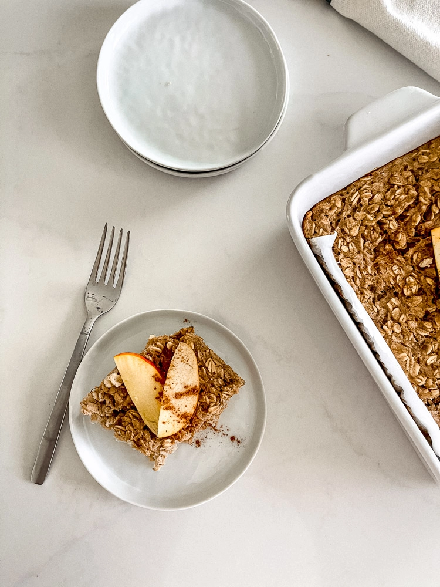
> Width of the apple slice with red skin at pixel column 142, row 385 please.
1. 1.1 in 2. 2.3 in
1. 1.1 in
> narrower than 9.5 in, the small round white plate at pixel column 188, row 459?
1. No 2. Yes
2. Yes
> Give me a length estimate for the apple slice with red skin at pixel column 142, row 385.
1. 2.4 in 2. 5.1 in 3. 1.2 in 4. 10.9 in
1. 2.4 in
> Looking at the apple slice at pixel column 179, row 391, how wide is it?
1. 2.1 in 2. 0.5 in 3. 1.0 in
3. 1.0 in
